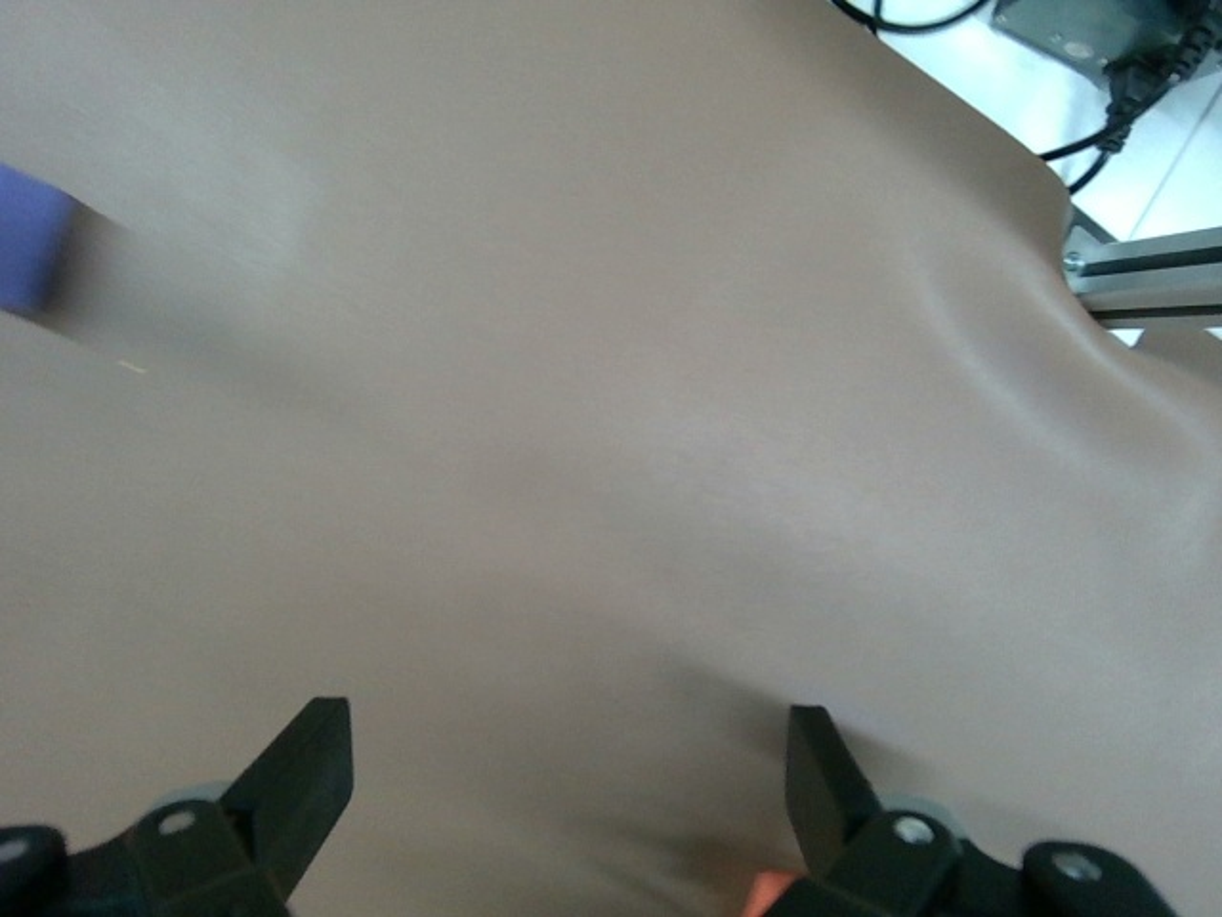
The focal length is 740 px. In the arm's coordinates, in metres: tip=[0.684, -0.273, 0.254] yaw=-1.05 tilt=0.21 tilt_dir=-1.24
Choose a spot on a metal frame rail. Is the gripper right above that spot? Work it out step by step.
Metal frame rail: at (1146, 279)
Spot straight below the gripper: (506, 523)
Error right in the picture ~ 0.350 m
Error up in the picture ~ 0.129 m
Picture right, in the arm's axes = (cos(yaw), sin(yaw)) = (cos(-1.05), sin(-1.05)) = (0.498, -0.867)
Picture up, in the arm's axes = (-sin(yaw), cos(yaw)) = (0.867, 0.498)
Move = error right * picture right + error up * picture up = 0.350 * (0.498, -0.867) + 0.129 * (0.867, 0.498) = (0.286, -0.239) m
Target = tip + move = (0.684, -0.273) + (0.286, -0.239) = (0.970, -0.512) m
Distance to move = sqrt(0.286**2 + (-0.239)**2) = 0.373 m
Lined up (within 0.02 m)? 0.373 >= 0.02, so no
